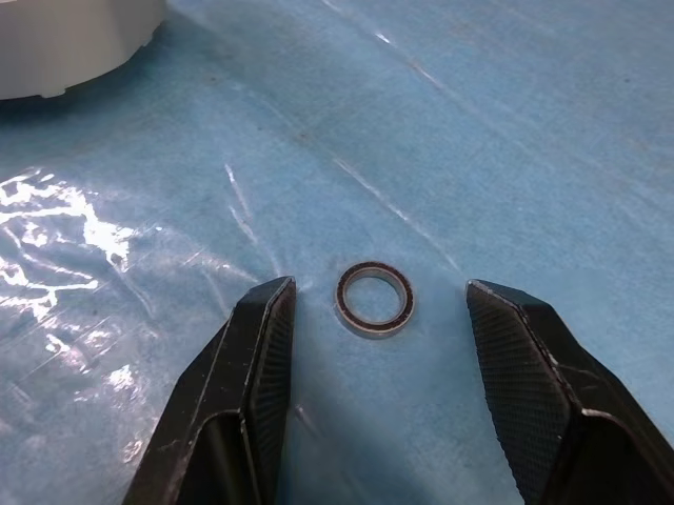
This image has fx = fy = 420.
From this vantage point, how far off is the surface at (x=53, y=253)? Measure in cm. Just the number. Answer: 10.9
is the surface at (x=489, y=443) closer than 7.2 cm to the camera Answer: no
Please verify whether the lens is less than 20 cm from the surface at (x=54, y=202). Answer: yes
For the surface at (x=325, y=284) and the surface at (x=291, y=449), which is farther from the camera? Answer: surface at (x=325, y=284)
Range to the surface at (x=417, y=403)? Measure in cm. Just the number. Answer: 9.7
